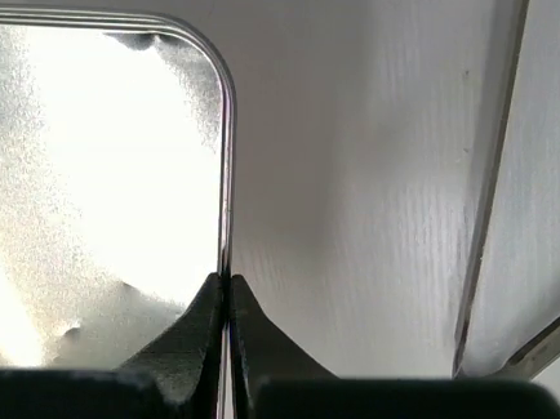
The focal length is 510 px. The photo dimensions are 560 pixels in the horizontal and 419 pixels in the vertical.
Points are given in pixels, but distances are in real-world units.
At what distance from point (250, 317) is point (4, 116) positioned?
11.0 cm

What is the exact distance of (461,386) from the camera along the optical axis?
35 mm

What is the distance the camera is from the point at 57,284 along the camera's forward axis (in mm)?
181

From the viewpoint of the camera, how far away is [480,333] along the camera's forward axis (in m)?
0.231

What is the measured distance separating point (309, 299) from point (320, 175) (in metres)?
0.066

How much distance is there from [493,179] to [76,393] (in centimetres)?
20.3

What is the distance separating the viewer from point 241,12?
22.4 centimetres

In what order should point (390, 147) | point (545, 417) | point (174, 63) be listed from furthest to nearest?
1. point (390, 147)
2. point (174, 63)
3. point (545, 417)

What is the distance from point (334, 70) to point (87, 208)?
0.117 meters

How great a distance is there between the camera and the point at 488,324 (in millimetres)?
228

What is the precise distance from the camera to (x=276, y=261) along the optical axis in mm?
259

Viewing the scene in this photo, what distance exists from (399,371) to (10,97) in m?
0.211

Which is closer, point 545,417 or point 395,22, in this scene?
point 545,417

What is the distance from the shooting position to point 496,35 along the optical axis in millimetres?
193

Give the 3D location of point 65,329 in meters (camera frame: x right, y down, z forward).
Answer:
(-0.084, 0.047, 0.189)

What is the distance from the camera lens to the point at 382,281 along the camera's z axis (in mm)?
241

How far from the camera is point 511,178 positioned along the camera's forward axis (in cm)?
20.6

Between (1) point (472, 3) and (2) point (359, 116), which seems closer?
(1) point (472, 3)

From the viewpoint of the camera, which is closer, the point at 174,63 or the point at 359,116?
the point at 174,63

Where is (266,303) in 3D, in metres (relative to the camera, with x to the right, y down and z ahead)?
(-0.008, 0.051, 0.271)

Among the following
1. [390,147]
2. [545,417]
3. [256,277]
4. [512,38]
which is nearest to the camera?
[545,417]

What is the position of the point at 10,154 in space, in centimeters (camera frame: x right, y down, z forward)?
(-9.0, -1.9, 16.2)

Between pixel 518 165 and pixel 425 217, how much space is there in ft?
0.135
